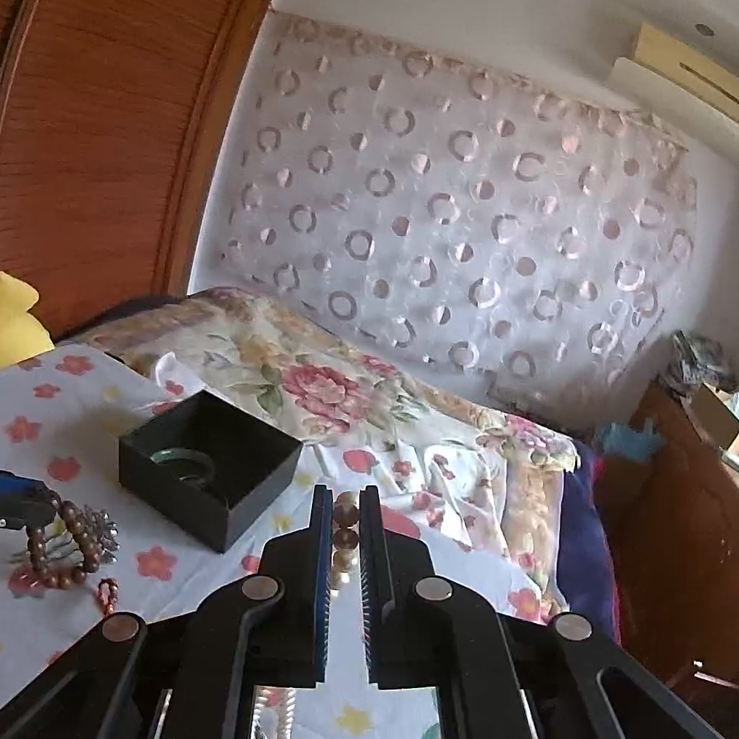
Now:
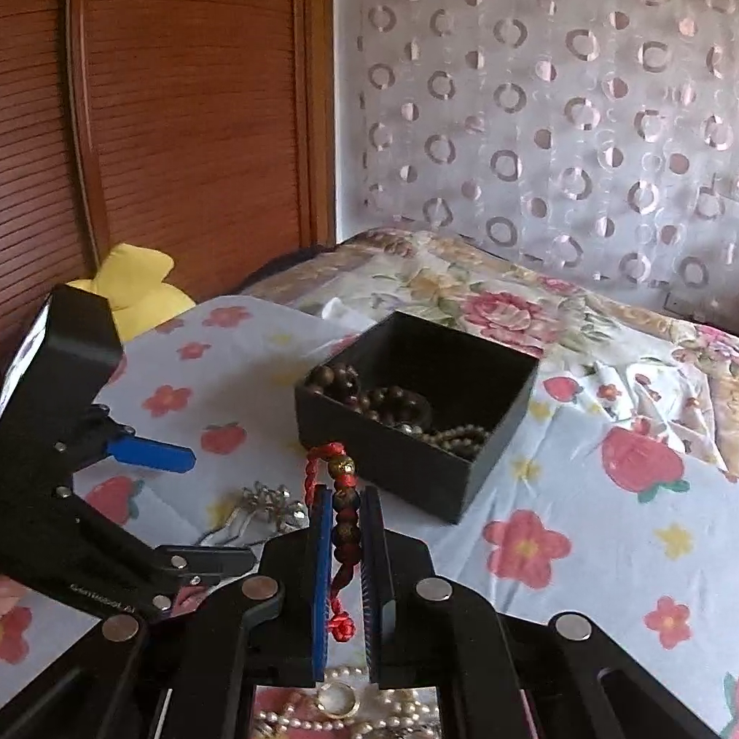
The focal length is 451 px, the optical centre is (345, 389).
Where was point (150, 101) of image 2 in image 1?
[54, 132]
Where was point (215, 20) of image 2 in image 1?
[134, 64]
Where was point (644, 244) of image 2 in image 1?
[476, 335]
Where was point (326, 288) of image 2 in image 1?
[165, 340]
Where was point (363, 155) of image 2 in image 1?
[231, 211]
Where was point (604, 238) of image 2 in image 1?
[438, 325]
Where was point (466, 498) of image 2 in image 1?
[228, 536]
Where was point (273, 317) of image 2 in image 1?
[112, 372]
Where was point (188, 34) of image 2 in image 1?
[106, 73]
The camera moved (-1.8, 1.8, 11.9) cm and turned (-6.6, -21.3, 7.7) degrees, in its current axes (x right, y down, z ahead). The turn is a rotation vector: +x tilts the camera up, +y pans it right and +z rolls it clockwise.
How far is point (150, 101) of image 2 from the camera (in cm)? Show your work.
Match in image 1: (54, 132)
Lens distortion: too large to triangulate
Estimated depth: about 76.2 cm
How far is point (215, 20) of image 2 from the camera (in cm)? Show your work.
Match in image 1: (134, 64)
Lens distortion: too large to triangulate
Estimated depth: about 77.5 cm
